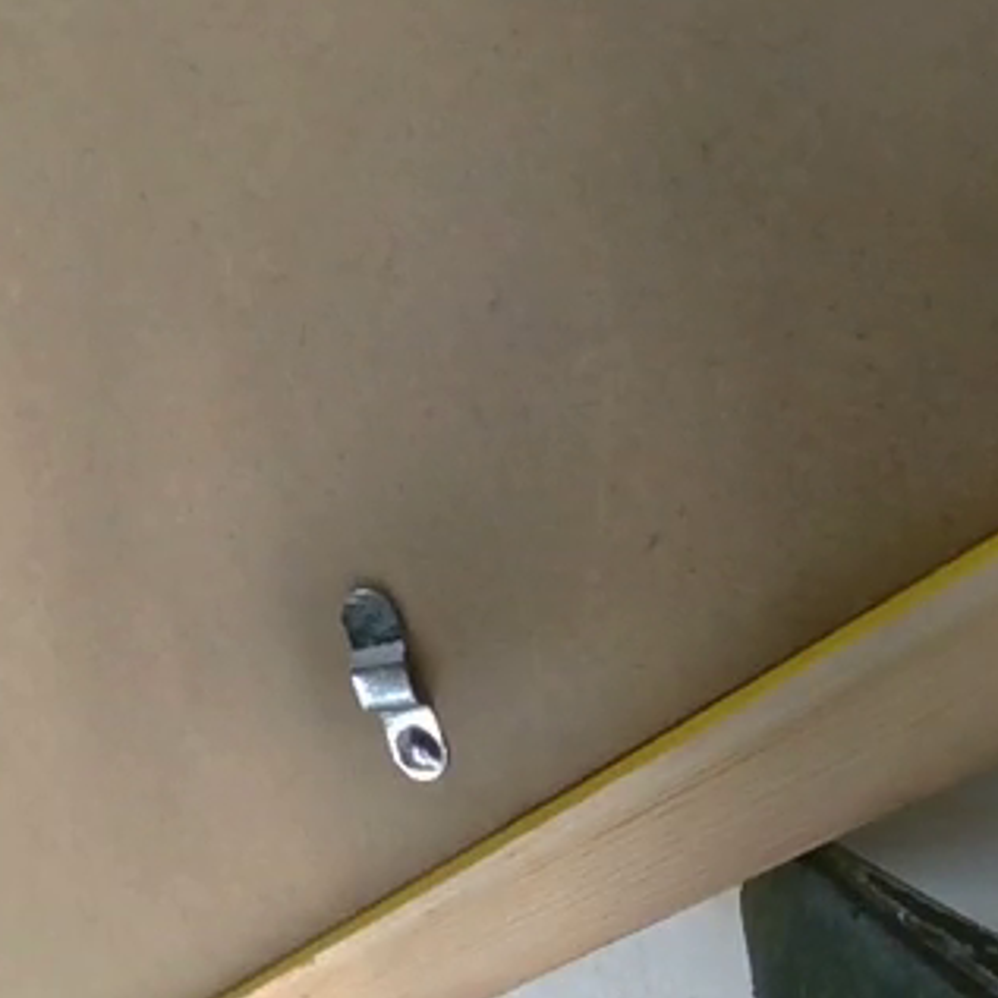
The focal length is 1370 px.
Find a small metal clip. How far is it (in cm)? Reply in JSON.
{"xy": [376, 634], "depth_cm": 16.2}
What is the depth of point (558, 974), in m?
0.174
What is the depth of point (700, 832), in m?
0.147
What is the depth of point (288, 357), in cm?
15.3
